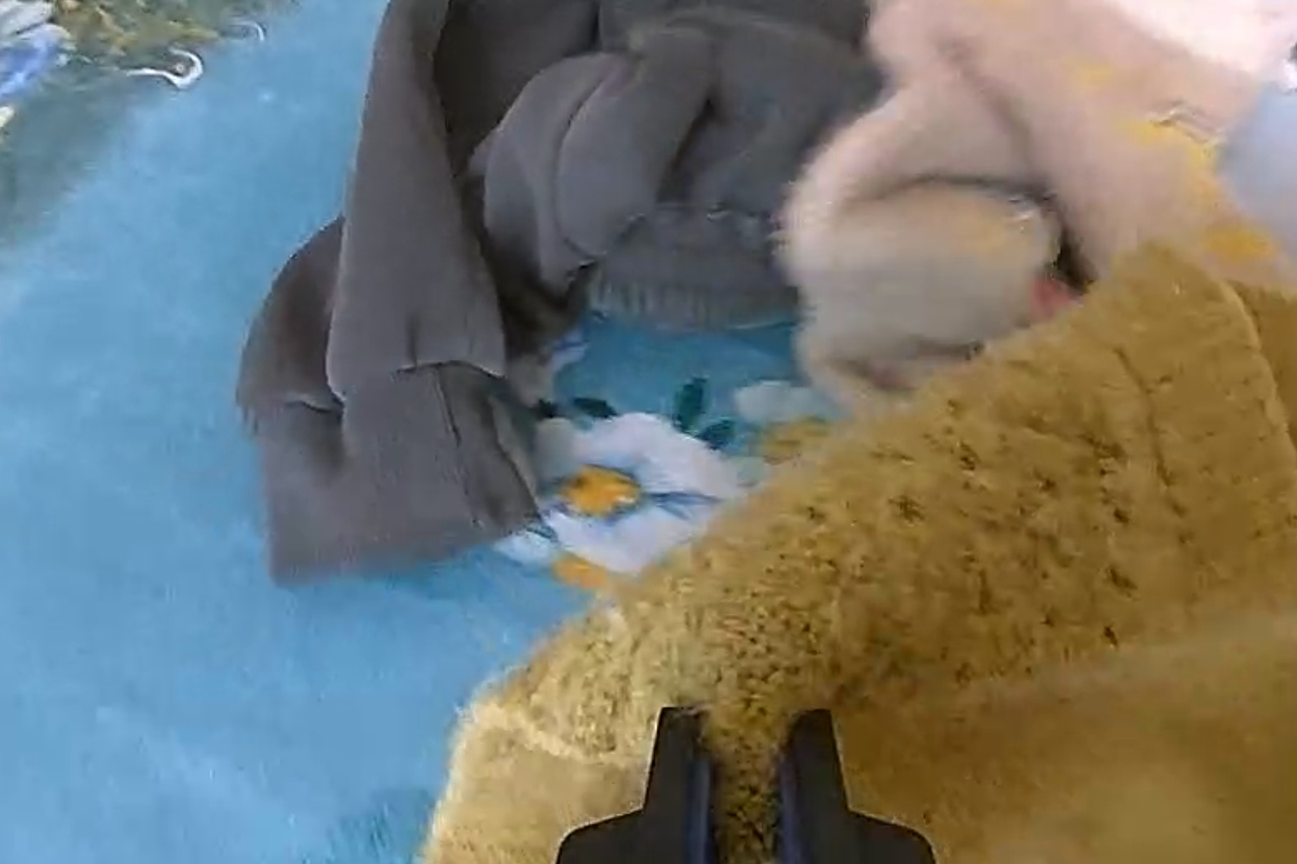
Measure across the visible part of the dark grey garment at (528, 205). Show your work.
True span ≈ 15.9 cm
Endpoints: (361, 134), (783, 313)
Span in the image = sqrt((783 - 361)^2 + (313 - 134)^2) = 458 px
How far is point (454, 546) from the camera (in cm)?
30.9
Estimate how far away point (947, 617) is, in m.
0.118
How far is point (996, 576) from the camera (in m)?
0.119
